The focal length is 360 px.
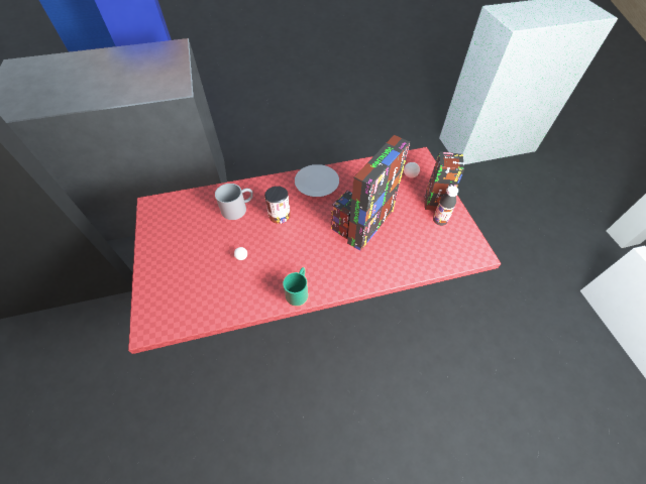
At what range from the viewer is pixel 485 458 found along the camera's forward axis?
146.3 centimetres

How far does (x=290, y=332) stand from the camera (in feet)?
5.809

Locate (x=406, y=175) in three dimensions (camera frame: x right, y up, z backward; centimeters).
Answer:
(30.5, 24.2, -131.5)

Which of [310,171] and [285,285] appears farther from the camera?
[310,171]

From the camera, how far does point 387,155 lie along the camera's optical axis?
956 millimetres

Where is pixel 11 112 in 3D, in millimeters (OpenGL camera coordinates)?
(-1265, 527, -1457)

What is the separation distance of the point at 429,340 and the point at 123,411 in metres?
1.423

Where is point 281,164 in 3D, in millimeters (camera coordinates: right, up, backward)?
(-288, 530, -2462)

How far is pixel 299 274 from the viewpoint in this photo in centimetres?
100.3

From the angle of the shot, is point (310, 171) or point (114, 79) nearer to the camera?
point (310, 171)

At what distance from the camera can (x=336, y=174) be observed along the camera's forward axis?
1.313 m

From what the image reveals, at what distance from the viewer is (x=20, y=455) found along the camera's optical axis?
1.466m

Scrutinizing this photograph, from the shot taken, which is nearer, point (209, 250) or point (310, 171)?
point (209, 250)

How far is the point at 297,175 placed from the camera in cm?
131.0

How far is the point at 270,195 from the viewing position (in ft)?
3.697

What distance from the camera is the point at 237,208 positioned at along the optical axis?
3.855 ft

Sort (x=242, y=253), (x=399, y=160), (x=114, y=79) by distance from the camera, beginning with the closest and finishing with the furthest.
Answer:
(x=399, y=160), (x=242, y=253), (x=114, y=79)

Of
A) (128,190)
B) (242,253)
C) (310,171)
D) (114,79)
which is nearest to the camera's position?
(242,253)

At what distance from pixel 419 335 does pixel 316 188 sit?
0.947 meters

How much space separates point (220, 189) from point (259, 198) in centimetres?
14.4

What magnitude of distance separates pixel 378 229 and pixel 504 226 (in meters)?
1.332

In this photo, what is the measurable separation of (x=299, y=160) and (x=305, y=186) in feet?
4.094

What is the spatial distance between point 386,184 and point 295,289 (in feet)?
1.314
